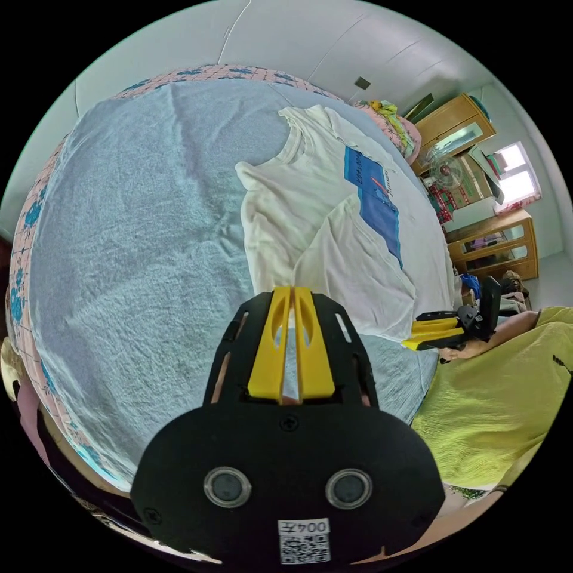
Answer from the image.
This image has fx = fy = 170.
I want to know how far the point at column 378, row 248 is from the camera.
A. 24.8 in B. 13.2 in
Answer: B. 13.2 in
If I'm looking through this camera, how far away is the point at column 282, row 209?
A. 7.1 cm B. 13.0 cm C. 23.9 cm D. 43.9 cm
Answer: C. 23.9 cm
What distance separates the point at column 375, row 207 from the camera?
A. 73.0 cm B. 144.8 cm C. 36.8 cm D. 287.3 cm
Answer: C. 36.8 cm
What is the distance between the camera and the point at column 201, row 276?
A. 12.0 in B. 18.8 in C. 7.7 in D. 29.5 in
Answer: C. 7.7 in
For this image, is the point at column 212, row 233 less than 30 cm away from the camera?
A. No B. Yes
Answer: B. Yes
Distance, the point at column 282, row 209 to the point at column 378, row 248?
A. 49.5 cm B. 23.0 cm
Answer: B. 23.0 cm
